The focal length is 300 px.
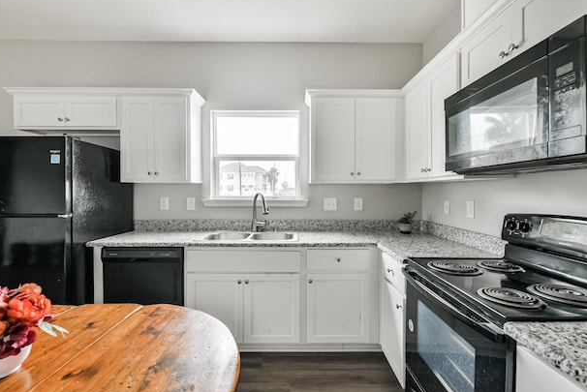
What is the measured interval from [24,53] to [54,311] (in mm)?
2942

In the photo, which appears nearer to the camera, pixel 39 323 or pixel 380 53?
pixel 39 323

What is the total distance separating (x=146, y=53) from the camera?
2.97 meters

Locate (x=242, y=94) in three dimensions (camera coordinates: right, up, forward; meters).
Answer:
(-0.50, 1.00, 2.97)

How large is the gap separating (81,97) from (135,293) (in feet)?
5.71

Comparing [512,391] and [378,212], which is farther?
[378,212]

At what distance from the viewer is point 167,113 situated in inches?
103

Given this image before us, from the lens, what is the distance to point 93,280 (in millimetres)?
2327

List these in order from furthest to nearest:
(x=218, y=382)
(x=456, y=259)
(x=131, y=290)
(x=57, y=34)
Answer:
(x=57, y=34) > (x=131, y=290) > (x=456, y=259) > (x=218, y=382)

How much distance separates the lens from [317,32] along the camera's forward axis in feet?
9.05

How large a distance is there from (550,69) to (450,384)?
1.19m

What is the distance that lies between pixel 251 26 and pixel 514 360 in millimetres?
2841

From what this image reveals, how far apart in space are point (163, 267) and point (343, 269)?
1362mm

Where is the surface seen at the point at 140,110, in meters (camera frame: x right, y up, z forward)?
(-1.31, 0.73, 2.61)

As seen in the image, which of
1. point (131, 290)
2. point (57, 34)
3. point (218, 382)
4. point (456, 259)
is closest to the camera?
point (218, 382)

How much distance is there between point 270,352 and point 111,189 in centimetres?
190

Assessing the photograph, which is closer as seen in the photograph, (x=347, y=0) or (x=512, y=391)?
(x=512, y=391)

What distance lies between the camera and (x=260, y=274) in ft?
7.57

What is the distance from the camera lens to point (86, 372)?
2.86 ft

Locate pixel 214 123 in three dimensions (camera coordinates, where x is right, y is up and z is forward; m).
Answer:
(-0.78, 0.72, 3.01)

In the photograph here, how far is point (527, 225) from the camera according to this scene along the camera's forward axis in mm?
1515

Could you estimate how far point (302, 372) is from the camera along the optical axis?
215 cm

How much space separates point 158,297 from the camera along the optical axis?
2.30 m
